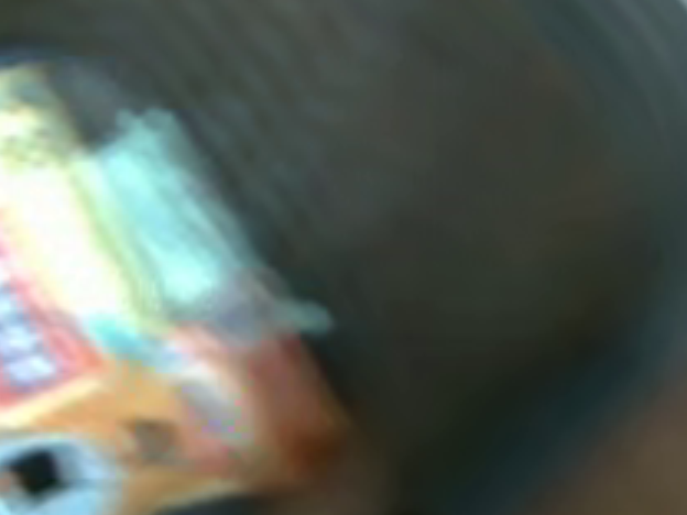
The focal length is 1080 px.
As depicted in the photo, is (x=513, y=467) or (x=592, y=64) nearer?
(x=513, y=467)

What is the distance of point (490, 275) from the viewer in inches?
14.67

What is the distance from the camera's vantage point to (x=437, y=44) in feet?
1.115

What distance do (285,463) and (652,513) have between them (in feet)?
0.695

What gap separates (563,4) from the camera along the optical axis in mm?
296

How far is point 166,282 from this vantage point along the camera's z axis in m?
0.445

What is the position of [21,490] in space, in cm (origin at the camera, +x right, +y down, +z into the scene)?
(-11.4, 8.3, 38.2)

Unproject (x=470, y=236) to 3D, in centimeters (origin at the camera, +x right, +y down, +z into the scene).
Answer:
(4.4, -0.8, 37.1)

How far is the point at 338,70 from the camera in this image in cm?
38.4

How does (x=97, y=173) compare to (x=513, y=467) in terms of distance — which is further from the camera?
(x=97, y=173)

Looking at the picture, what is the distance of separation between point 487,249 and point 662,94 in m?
0.101

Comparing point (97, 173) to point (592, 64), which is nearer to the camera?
point (592, 64)

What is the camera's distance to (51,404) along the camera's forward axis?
400 mm

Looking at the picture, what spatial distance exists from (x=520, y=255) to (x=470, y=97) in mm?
55

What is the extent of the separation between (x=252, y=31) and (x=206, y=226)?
0.099 metres

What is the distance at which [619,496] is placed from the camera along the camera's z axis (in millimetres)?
534

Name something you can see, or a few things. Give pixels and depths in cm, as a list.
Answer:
- pale green packet (170, 186): 47.4 cm

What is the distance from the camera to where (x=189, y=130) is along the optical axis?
478 millimetres
